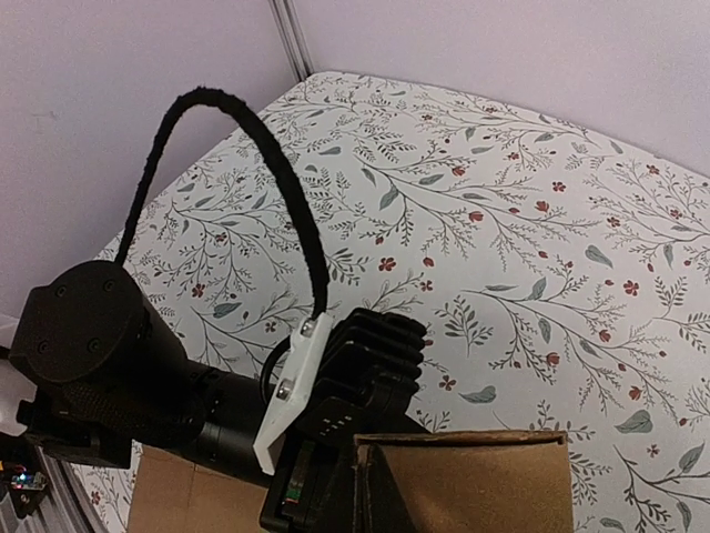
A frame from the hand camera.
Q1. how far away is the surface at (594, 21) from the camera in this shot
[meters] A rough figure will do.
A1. Maybe 0.32 m.

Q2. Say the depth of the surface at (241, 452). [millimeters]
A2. Roughly 157 mm from the viewpoint.

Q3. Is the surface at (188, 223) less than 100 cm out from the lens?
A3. yes

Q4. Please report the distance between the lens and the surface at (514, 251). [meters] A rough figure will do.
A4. It's 0.34 m away.

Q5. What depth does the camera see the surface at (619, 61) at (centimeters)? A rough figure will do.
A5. 33 cm.

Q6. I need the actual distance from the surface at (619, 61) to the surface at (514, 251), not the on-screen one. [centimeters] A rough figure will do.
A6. Estimated: 28 cm.

